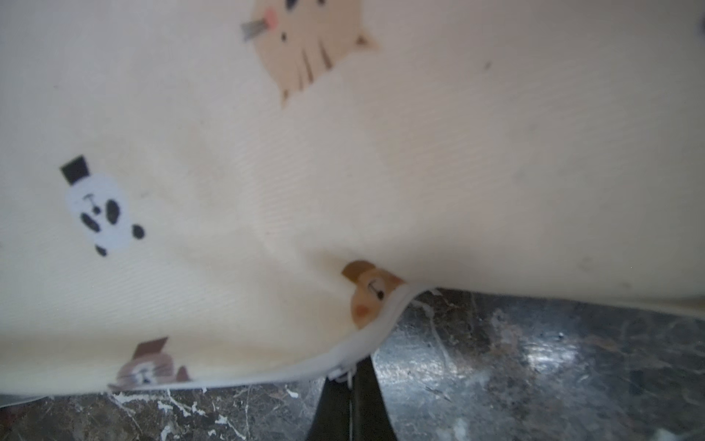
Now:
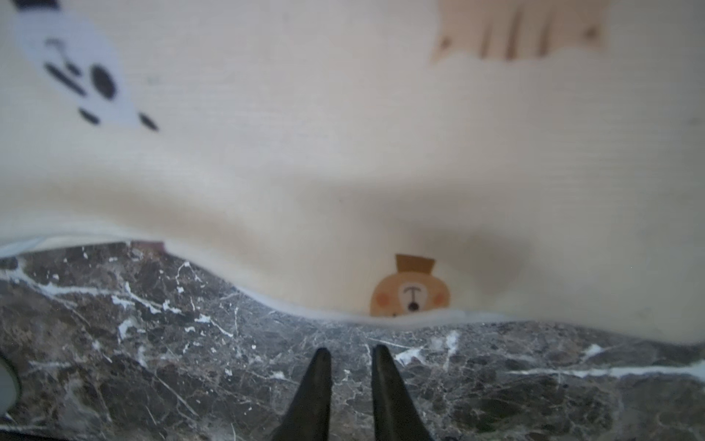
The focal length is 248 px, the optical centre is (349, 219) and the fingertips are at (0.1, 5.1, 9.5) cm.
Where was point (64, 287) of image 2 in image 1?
[128, 396]
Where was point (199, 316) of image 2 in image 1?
[219, 418]
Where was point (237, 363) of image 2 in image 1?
out of view
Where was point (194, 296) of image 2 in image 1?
[214, 395]
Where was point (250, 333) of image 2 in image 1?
[259, 435]
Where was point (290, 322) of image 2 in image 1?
[292, 419]
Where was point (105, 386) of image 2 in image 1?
out of view
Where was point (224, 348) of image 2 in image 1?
out of view
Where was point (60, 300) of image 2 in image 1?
[125, 409]
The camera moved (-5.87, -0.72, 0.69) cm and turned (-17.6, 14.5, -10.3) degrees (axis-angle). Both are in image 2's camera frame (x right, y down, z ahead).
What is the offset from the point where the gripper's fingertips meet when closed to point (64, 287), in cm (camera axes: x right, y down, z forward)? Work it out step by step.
Match in image 1: (128, 396)
Lens distortion: small
Corrected for the turn = (128, 396) rotated by (17.6, -14.5, 10.3) degrees = (4, 284)
Disparity in x = 4 - 64 = -60 px
Pixels from centre = 4 - 349 = -345 px
Depth = (focal length × move right - pixels from centre × move ahead) / disparity = (248 × (-5.87) - (-345) × 0.69) / (-60) = (-1455.76 - (-238.05)) / (-60) = -1217.71 / (-60) = 20.3 cm
Right of the camera ≈ -23.5 cm
Down from the camera ≈ 5.2 cm
Offset = (right, down, depth) - fingertips = (-23.5, 5.2, 20.3) - (0.1, 5.1, 9.5) = (-23.6, 0.1, 10.8) cm
Between the fingers? no
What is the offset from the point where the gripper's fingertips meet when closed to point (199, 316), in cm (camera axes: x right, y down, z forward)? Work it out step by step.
Match in image 1: (219, 418)
Lens distortion: small
Corrected for the turn = (219, 418) rotated by (17.6, -14.5, 10.3) degrees = (129, 309)
Disparity in x = 129 - 199 = -70 px
Pixels from centre = 129 - 349 = -220 px
Depth = (focal length × move right - pixels from centre × move ahead) / disparity = (248 × (-5.87) - (-220) × 0.69) / (-70) = (-1455.76 - (-151.8)) / (-70) = -1303.96 / (-70) = 18.6 cm
Right of the camera ≈ -11.2 cm
Down from the camera ≈ 6.9 cm
Offset = (right, down, depth) - fingertips = (-11.2, 6.9, 18.6) - (0.1, 5.1, 9.5) = (-11.3, 1.8, 9.1) cm
Between the fingers? no
